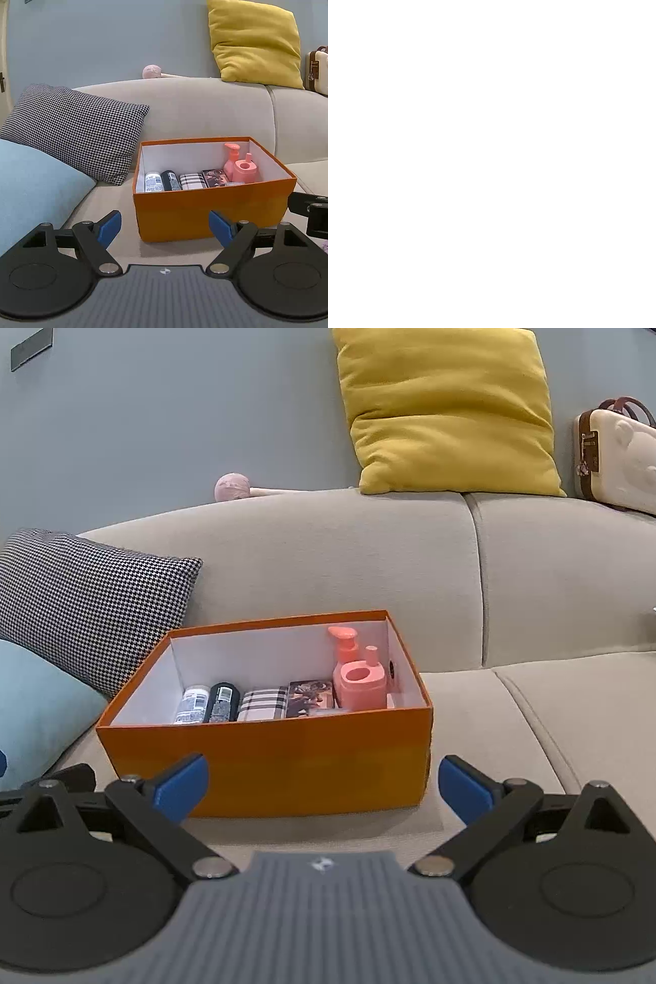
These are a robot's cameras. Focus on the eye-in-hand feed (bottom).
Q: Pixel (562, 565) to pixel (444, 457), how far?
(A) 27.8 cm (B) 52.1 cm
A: (A)
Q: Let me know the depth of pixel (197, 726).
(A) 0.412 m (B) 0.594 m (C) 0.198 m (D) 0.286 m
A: (D)
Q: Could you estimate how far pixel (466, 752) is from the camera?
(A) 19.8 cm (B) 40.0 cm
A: (B)
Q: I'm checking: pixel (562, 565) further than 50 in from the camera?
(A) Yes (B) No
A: (B)
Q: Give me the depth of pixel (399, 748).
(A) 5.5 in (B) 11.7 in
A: (B)
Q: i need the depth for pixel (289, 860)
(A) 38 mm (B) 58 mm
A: (B)
